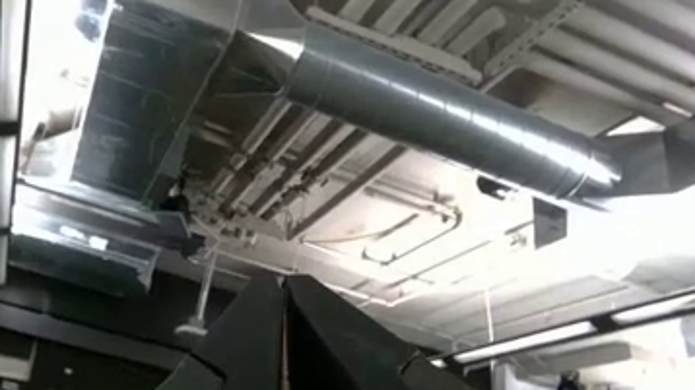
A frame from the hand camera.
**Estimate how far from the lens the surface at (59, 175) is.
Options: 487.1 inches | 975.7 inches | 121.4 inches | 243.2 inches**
121.4 inches

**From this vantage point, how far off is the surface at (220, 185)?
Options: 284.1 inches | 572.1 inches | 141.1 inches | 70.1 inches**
141.1 inches

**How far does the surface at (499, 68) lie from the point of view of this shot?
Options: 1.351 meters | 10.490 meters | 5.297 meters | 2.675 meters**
2.675 meters

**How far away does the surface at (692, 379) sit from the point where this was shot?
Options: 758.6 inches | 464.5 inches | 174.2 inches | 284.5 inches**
174.2 inches

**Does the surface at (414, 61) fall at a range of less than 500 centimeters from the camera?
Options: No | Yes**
Yes

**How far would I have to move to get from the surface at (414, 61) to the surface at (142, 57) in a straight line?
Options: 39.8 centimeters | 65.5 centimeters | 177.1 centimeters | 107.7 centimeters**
107.7 centimeters

